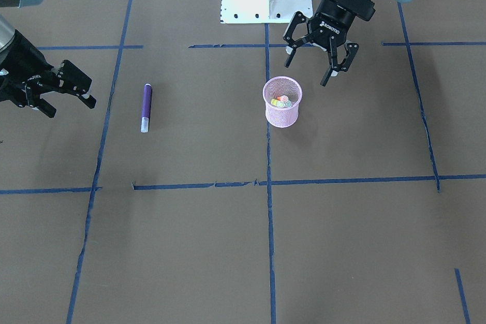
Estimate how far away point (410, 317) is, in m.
0.730
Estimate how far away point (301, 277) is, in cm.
75.4
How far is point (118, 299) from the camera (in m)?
0.722
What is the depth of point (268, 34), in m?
1.012
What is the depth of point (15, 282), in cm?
72.9
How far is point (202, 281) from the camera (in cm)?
74.4
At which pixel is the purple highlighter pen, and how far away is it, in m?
(147, 94), 0.909 m
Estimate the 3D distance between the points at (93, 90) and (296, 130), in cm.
53.2
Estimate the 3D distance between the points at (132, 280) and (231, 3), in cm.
75.9
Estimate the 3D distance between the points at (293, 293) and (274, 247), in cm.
10.2
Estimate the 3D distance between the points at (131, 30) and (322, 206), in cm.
71.6
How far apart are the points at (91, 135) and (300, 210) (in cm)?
53.4
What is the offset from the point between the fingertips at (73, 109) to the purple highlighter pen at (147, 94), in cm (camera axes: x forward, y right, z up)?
20.7, 6.1, 5.5
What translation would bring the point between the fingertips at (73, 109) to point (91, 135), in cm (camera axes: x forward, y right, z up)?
16.2, -5.6, -5.0
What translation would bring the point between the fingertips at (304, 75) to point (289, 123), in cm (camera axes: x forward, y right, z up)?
17.2, -3.2, -8.7
